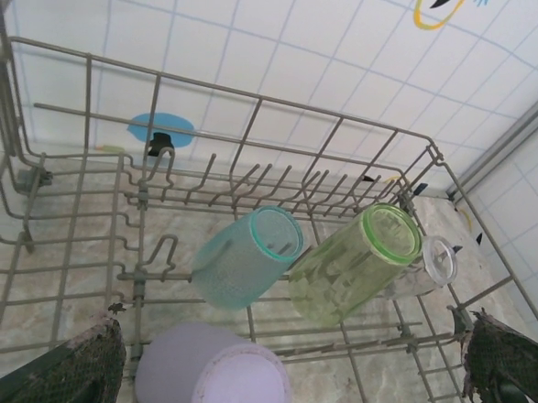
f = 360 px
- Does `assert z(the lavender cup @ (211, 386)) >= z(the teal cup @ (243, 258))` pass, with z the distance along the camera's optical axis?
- No
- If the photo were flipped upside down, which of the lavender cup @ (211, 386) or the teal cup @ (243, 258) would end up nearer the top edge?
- The lavender cup
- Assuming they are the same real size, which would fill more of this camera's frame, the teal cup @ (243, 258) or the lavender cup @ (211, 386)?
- The lavender cup
